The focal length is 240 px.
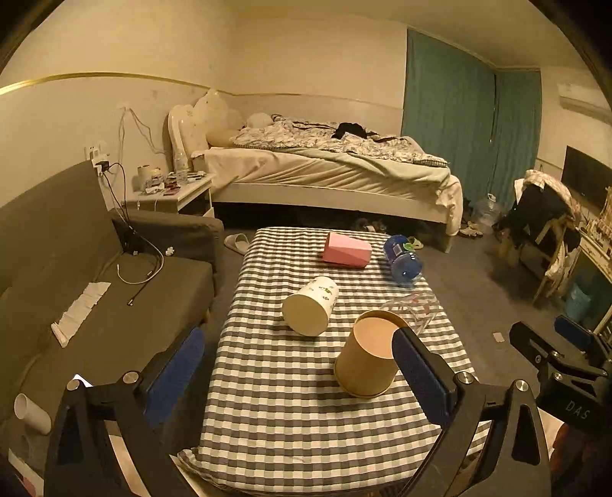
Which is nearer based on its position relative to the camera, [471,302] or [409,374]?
[409,374]

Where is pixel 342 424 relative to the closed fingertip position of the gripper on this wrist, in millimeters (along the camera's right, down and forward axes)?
(54, 155, 93)

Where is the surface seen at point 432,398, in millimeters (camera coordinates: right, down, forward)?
(50, 50, 65)

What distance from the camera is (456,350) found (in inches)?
12.11

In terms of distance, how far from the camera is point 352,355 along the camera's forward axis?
9.65 inches

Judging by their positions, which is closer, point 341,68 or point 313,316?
point 313,316

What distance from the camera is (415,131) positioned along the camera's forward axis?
2.440 meters

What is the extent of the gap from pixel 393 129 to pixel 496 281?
7.058 ft

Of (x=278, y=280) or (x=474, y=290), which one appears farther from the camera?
(x=474, y=290)

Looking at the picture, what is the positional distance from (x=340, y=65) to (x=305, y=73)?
1.467 ft

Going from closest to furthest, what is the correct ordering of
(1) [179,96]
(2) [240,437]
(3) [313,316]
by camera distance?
(2) [240,437] → (3) [313,316] → (1) [179,96]

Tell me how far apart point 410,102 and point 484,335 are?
2.798 m

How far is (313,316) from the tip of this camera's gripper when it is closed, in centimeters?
19.2

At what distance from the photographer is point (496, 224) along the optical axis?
1.494m

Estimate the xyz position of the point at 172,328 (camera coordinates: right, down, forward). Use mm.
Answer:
(-347, 183, 570)

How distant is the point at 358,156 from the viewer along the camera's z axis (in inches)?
54.24

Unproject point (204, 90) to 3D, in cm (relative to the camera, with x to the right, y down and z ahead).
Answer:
(-83.1, -153.5, 157.4)

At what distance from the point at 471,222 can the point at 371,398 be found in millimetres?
2609

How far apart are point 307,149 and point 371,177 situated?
0.452 m

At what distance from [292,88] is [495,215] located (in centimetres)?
280.0

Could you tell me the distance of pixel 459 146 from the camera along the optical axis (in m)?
2.432

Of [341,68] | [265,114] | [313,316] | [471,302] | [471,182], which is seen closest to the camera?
[313,316]

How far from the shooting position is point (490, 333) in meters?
0.931

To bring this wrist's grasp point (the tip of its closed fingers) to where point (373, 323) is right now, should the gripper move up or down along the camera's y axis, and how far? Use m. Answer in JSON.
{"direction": "down", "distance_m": 0.038}

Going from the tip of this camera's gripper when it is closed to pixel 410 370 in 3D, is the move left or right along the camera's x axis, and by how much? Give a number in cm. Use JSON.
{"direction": "right", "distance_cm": 5.0}

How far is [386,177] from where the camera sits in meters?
1.384

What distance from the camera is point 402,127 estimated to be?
243.5cm
